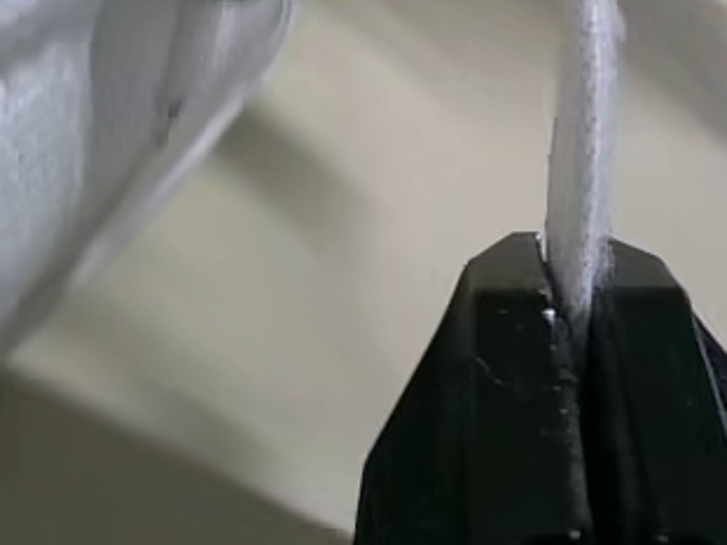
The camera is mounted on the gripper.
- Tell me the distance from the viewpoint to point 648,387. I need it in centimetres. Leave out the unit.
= 6.5
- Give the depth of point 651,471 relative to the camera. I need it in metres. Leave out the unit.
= 0.060
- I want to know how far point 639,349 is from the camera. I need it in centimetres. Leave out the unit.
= 6.8
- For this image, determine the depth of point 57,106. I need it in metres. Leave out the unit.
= 0.064
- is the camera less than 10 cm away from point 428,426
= Yes.
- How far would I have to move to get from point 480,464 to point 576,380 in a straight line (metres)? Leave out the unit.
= 0.011
